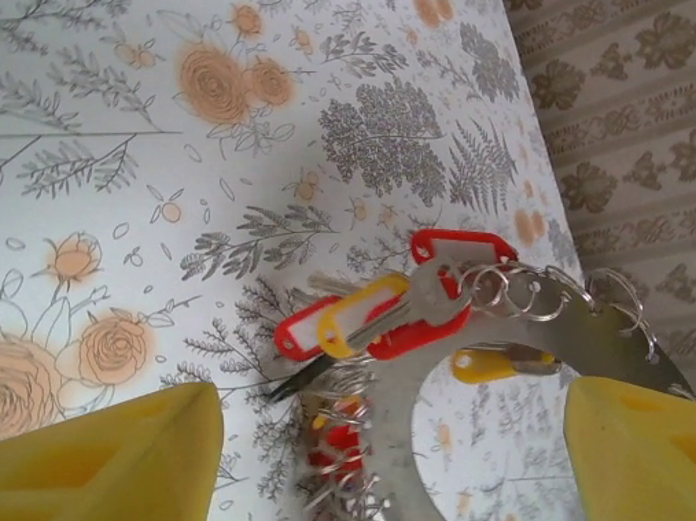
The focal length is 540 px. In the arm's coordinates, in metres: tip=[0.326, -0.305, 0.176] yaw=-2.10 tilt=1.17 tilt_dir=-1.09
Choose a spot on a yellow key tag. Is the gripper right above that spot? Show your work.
Yellow key tag: pixel (346, 316)
Where the gripper would land: (39, 434)
Offset right in the image ~ 0.073 m
Offset up in the image ~ 0.043 m
Image right, in the arm's axes = (cos(yaw), sin(yaw)) = (cos(-2.10), sin(-2.10)) = (-0.505, -0.863)
Image up, in the arm's axes = (-sin(yaw), cos(yaw)) = (0.863, -0.505)
Move = offset right * image right + offset up * image up = 0.073 * (-0.505, -0.863) + 0.043 * (0.863, -0.505) = (0.000, -0.085) m
New position = tip + move = (0.326, -0.305) + (0.000, -0.085) = (0.326, -0.390) m
Distance to move = sqrt(0.000**2 + (-0.085)**2) = 0.085 m
Lined up (within 0.02 m)? 0.085 >= 0.02, so no
